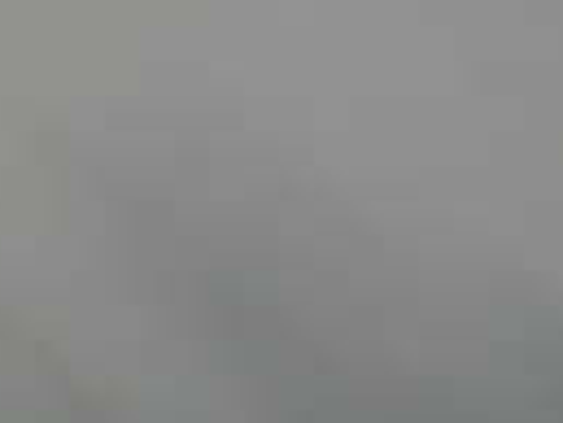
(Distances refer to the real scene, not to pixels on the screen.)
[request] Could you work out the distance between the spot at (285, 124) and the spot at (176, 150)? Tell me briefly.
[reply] It comes to 0.9 inches.
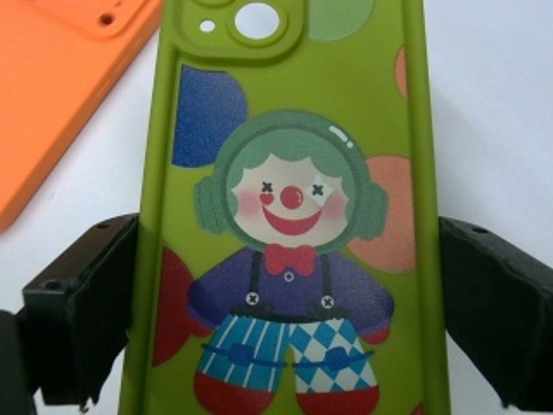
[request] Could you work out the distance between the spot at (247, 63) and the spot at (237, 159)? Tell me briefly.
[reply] It comes to 1.0 inches.
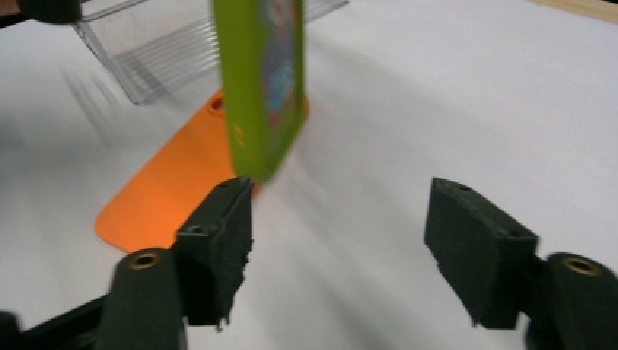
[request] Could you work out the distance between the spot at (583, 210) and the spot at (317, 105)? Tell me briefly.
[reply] It comes to 7.0 inches.
